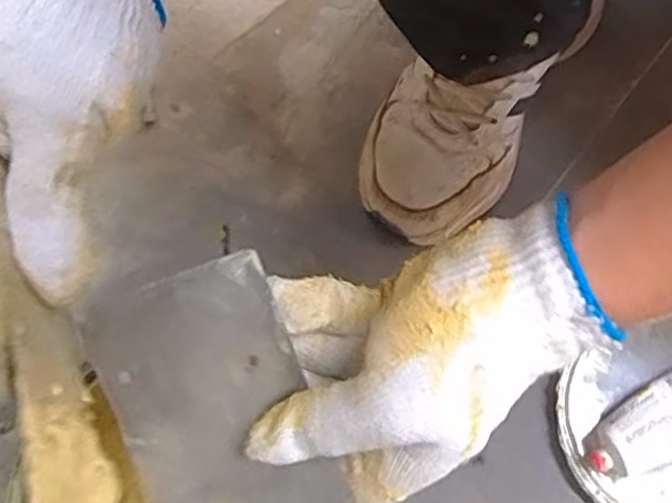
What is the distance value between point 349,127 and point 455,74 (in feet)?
0.429

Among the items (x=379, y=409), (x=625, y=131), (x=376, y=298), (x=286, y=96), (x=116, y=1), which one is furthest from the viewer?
(x=286, y=96)

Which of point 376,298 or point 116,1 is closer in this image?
point 116,1

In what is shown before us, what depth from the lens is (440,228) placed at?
1.622ft

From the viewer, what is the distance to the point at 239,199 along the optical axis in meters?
0.558

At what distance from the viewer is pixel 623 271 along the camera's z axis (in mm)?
238

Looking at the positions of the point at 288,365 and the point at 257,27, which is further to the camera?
the point at 257,27

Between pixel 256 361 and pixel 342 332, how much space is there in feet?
0.123

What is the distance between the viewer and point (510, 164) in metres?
0.504

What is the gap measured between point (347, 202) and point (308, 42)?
147mm

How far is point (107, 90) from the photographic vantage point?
0.265 meters

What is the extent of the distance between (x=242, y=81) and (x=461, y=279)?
1.218 feet

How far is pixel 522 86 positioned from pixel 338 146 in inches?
6.44

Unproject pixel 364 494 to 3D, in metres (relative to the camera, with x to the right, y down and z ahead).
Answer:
(0.014, 0.097, 0.294)

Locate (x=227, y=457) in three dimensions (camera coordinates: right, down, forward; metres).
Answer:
(-0.042, 0.083, 0.306)

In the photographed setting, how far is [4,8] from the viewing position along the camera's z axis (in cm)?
26.7

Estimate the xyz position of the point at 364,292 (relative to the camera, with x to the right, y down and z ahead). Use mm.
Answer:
(14, 18, 319)

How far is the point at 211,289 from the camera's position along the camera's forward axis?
294 mm

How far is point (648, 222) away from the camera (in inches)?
9.18

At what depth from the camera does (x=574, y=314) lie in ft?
0.797

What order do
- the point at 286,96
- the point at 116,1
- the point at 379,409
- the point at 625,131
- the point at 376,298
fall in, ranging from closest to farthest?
1. the point at 379,409
2. the point at 116,1
3. the point at 376,298
4. the point at 625,131
5. the point at 286,96

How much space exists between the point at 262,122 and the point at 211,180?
61 mm

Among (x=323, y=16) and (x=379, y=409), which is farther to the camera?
(x=323, y=16)
